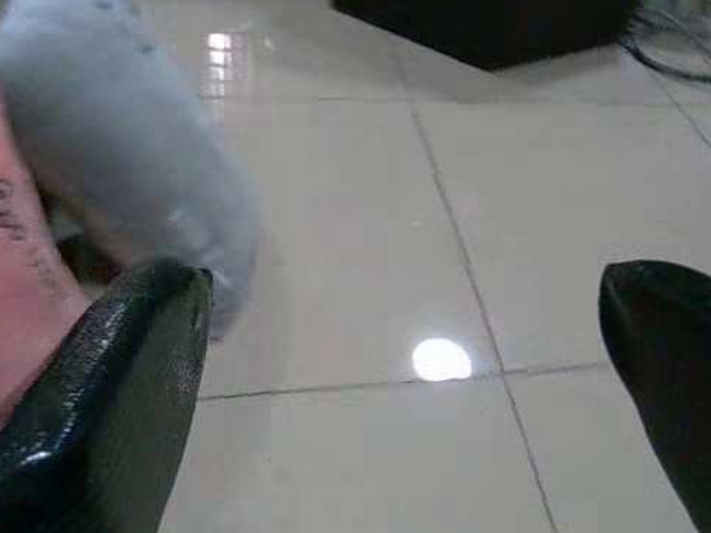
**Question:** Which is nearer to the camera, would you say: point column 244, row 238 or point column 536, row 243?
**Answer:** point column 244, row 238

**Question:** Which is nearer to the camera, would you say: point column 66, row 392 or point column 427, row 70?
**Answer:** point column 66, row 392

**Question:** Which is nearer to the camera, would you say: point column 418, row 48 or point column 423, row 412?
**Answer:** point column 423, row 412

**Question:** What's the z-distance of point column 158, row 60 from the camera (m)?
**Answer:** 0.572

